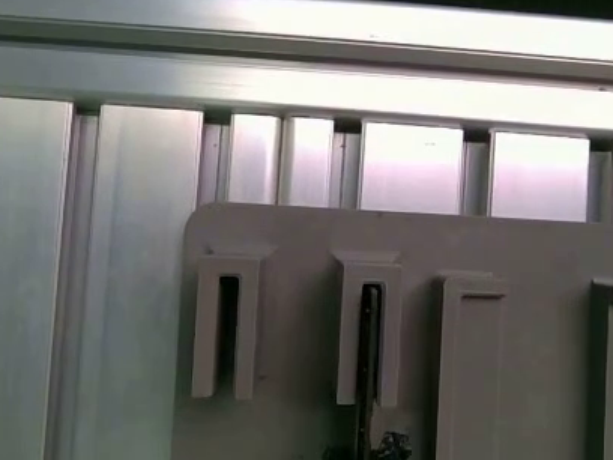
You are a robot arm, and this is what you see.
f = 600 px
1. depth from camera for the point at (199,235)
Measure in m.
I'd estimate 0.172m.
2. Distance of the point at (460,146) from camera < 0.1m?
no
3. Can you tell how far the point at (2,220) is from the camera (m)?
0.176m from the camera.
